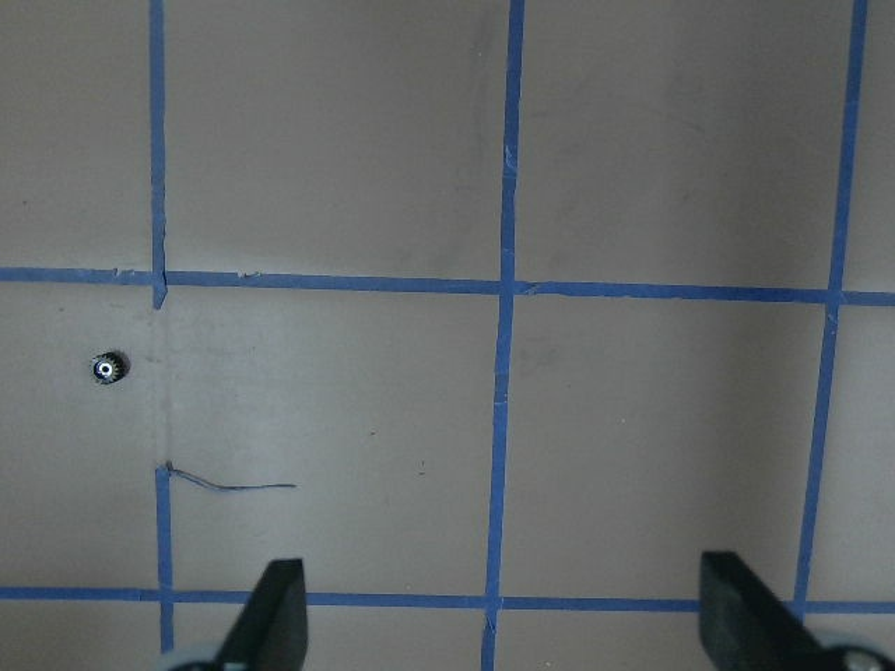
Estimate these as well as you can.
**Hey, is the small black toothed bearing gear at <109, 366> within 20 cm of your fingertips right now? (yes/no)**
no

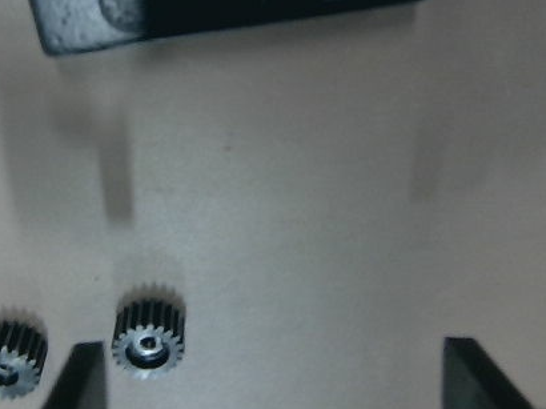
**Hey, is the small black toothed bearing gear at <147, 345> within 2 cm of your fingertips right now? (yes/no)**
no

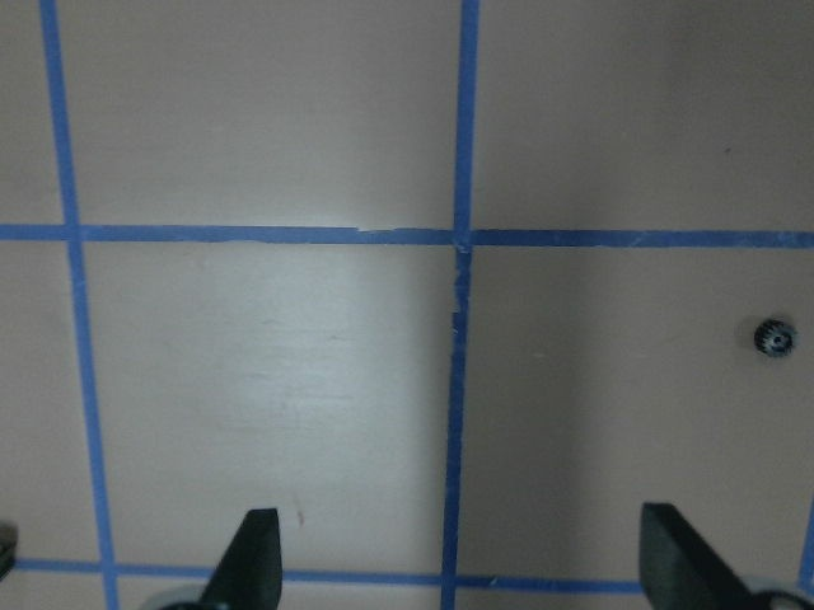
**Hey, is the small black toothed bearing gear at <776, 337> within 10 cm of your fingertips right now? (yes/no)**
no

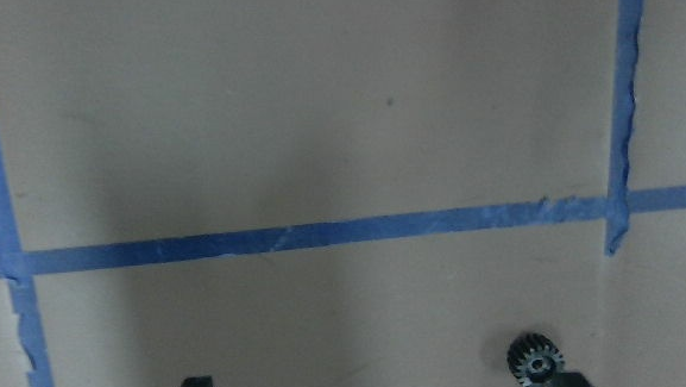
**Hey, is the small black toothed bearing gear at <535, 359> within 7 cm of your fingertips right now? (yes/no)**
no

